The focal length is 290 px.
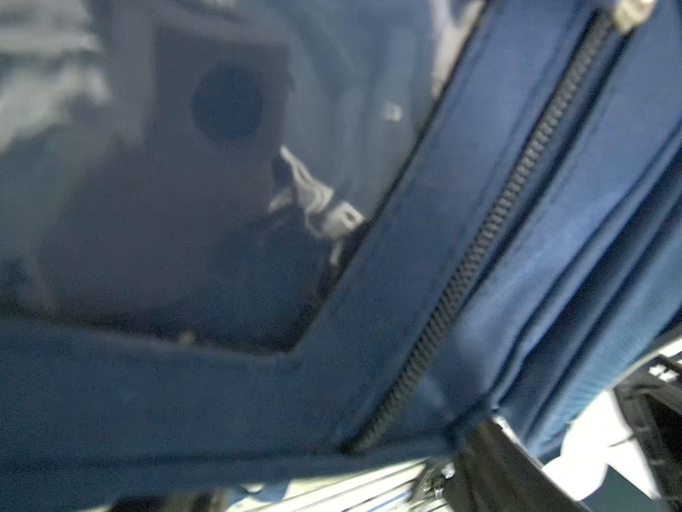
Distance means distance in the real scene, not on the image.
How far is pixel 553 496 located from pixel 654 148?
78 millimetres

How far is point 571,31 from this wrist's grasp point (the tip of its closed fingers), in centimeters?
10.8

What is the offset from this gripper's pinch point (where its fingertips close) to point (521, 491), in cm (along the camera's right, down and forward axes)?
(3.8, -0.3, -3.5)

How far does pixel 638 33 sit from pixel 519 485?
89mm

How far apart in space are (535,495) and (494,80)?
7.7 centimetres

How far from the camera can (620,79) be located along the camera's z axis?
0.058 m

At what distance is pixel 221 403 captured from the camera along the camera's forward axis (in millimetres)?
72

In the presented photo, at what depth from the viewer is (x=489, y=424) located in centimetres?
7.6

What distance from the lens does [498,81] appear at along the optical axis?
5.6cm

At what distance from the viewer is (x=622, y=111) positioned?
0.062 metres

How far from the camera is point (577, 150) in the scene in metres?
0.063

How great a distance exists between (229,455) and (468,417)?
6.4 cm

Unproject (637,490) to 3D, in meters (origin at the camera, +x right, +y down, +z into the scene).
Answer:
(0.554, 0.411, 0.553)

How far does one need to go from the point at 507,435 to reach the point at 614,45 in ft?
0.273

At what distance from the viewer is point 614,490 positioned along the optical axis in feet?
1.875

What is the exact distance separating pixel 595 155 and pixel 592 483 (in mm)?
823

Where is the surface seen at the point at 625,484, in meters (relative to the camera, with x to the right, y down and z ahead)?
(0.543, 0.408, 0.564)

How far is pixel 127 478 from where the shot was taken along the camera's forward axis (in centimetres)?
6.5

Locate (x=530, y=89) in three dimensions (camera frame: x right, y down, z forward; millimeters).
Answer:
(38, -32, 57)

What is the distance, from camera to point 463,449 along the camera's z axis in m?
0.085
